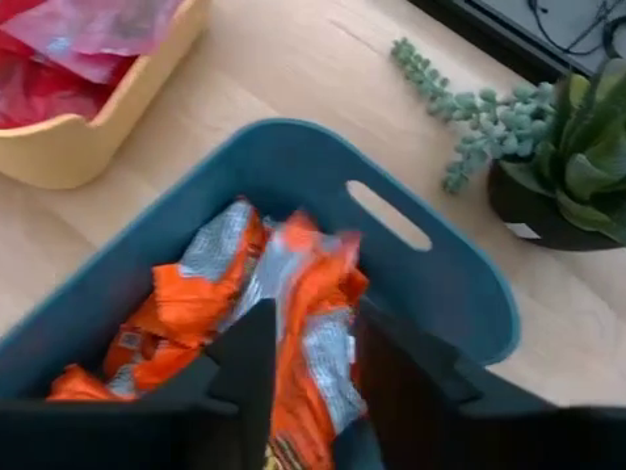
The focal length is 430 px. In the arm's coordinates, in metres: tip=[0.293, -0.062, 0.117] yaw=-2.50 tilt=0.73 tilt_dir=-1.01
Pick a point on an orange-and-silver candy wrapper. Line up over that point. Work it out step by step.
Orange-and-silver candy wrapper: pixel (309, 361)
Where the gripper would land: (287, 349)
Gap right in the image: about 0.010 m
Gap up in the image: about -0.005 m
Image right, in the arm's axes = (cos(yaw), sin(yaw)) = (cos(-2.50), sin(-2.50)) = (-0.801, -0.598)
Image up, in the arm's axes = (-sin(yaw), cos(yaw)) = (0.598, -0.801)
Move = gap right * image right + gap up * image up = 0.010 * (-0.801, -0.598) + (-0.005) * (0.598, -0.801) = (-0.011, -0.002) m
Goal = tip + move = (0.293, -0.062) + (-0.011, -0.002) = (0.282, -0.064) m
Distance to move = sqrt((-0.011)^2 + (-0.002)^2) = 0.011 m
Already lined up (within 0.02 m)? 0.011 < 0.02, so yes
